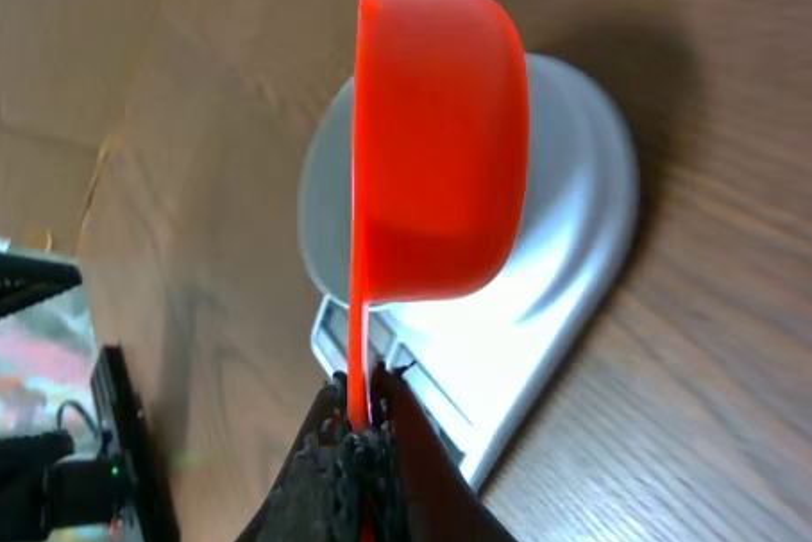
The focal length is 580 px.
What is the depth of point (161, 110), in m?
0.783
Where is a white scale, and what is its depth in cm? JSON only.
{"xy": [483, 342], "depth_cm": 26.8}
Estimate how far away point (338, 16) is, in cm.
46.5
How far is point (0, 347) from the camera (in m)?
1.050
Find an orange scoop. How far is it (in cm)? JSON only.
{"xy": [439, 156], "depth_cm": 9.5}
